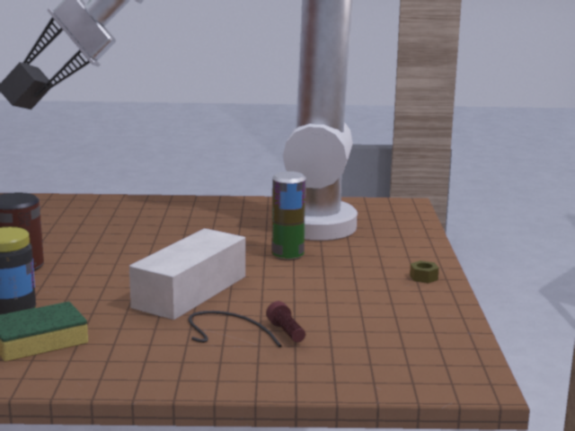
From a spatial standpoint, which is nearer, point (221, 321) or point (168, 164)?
point (221, 321)

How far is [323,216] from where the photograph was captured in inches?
61.81

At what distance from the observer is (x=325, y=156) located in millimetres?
1517

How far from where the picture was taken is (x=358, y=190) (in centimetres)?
334.0

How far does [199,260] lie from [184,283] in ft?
0.143

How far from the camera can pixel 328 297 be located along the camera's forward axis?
4.380ft

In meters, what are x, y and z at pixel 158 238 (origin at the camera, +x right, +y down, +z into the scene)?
(-0.217, 0.038, 1.560)

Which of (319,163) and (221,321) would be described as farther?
(319,163)

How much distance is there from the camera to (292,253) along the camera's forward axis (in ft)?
4.805

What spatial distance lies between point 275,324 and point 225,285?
148mm

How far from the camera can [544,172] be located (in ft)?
14.456

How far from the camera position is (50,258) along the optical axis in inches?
57.76

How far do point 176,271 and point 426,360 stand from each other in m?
0.352

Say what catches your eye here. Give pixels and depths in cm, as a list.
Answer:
- sponge [41,330]: 114.8 cm
- box [187,273]: 126.5 cm

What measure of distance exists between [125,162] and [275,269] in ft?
10.325

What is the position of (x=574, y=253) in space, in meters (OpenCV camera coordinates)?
(1.046, 0.139, 3.383)

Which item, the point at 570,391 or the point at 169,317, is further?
the point at 570,391

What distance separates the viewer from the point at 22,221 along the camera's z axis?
137.4 centimetres
